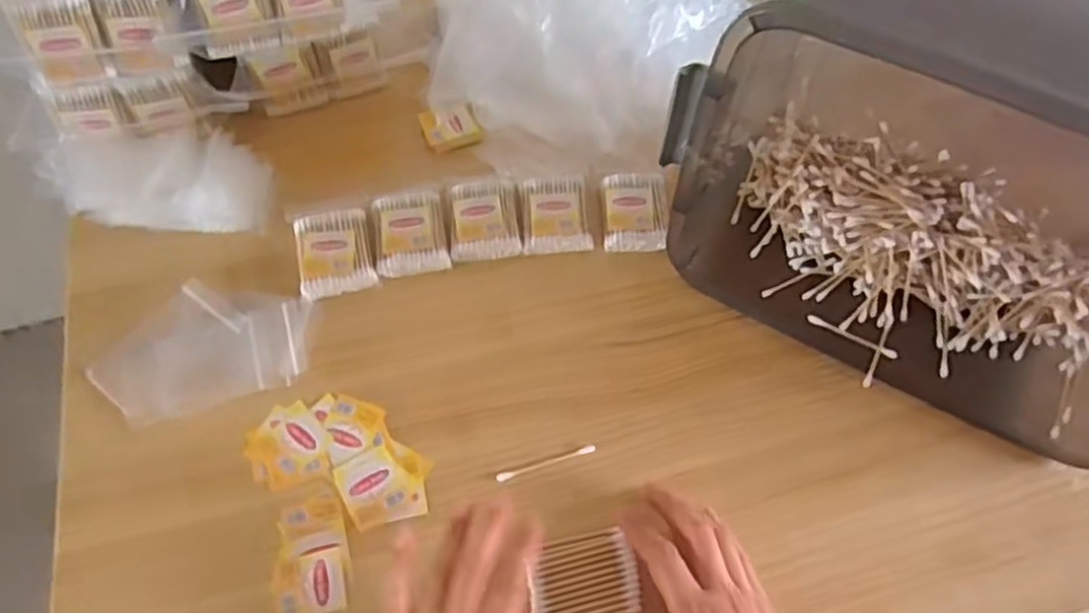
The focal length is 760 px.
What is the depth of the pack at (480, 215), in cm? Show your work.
Endpoints: (484, 178), (484, 261)
True span ≈ 6.8 cm
Span in the image = 261 - 178 = 83 px
Distance = focal length · true span / span in the image = 760 · 6.8 / 83 = 62.3 cm
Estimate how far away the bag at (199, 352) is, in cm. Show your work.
Endpoints: (86, 377), (312, 308)
True span ≈ 17.5 cm
Span in the image = √((312 - 86)² + (377 - 308)²) = 236 px
Distance = focal length · true span / span in the image = 760 · 17.5 / 236 = 56.4 cm
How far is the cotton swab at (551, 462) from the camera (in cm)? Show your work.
Endpoints: (493, 480), (595, 445)
True span ≈ 7.5 cm
Span in the image = √((595 - 493)² + (480 - 445)²) = 108 px
Distance = focal length · true span / span in the image = 760 · 7.5 / 108 = 52.8 cm
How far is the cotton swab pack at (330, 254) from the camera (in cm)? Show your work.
Endpoints: (323, 210), (339, 296)
True span ≈ 6.9 cm
Span in the image = √((339 - 323)² + (296 - 210)²) = 87 px
Distance = focal length · true span / span in the image = 760 · 6.9 / 87 = 60.3 cm
